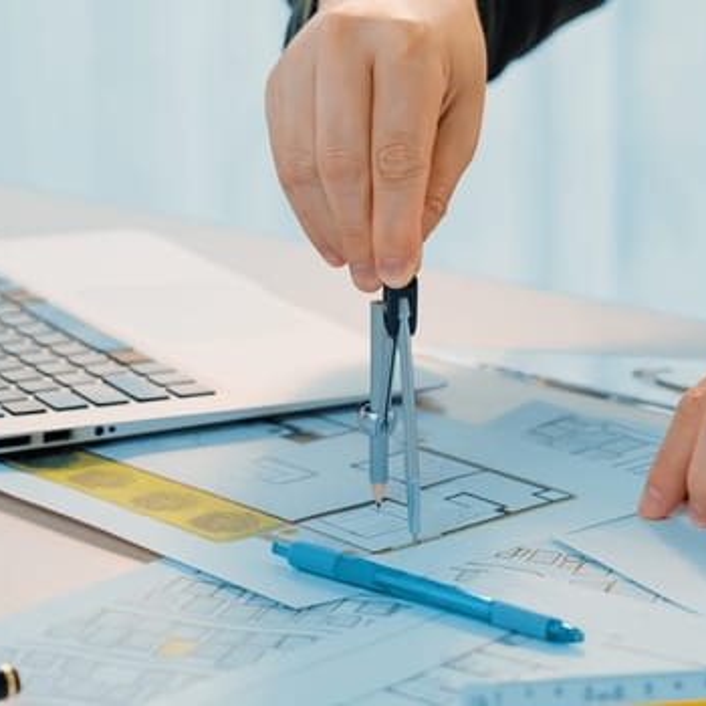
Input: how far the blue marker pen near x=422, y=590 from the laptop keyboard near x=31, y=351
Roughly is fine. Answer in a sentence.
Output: It comes to 388 mm.
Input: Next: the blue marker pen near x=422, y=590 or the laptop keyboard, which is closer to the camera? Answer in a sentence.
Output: The blue marker pen is closer.
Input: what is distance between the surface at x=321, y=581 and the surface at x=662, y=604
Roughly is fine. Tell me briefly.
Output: Estimated: 136 mm.
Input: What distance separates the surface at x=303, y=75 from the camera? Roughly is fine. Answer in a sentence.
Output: Its depth is about 1312 mm.
